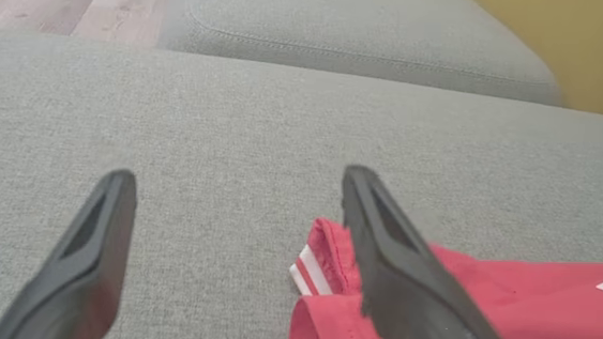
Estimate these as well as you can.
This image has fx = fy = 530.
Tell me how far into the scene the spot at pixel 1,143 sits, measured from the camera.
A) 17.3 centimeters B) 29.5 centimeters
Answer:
B
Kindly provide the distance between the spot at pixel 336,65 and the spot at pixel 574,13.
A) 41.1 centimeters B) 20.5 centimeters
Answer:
A
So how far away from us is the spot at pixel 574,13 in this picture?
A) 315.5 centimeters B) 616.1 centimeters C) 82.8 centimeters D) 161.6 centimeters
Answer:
C
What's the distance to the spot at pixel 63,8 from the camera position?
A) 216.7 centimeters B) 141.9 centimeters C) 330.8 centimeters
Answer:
B
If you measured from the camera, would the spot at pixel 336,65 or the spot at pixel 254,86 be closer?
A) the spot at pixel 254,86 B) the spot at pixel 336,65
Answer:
A
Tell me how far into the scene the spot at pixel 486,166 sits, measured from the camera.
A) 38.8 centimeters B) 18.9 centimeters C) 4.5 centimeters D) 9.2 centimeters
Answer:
A
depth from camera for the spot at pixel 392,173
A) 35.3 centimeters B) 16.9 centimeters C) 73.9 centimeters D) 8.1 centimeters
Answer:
A
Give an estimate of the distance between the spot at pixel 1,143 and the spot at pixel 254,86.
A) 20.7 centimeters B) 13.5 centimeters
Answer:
A
